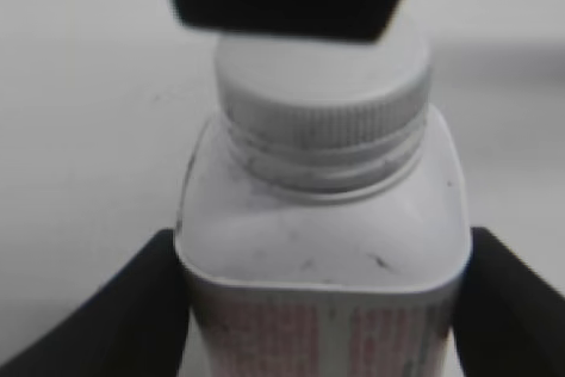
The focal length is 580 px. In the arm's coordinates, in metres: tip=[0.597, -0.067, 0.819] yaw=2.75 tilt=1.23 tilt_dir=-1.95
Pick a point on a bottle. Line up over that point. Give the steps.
Bottle: at (321, 342)
Going straight down, the gripper lands at: (319, 256)
Offset right in the image ≈ 0.000 m
Offset up in the image ≈ -0.019 m
Image right, in the arm's axes = (cos(yaw), sin(yaw)) = (cos(2.75), sin(2.75)) = (-0.924, 0.382)
Image up, in the arm's axes = (-sin(yaw), cos(yaw)) = (-0.382, -0.924)
Move = offset right × image right + offset up × image up = 0.000 × (-0.924, 0.382) + (-0.019) × (-0.382, -0.924) = (0.007, 0.018) m
New position = tip + move = (0.597, -0.067) + (0.007, 0.018) = (0.604, -0.049) m
Distance to move = √(0.007² + 0.018²) = 0.019 m
Already lined up (within 0.02 m)? 0.019 < 0.02, so yes
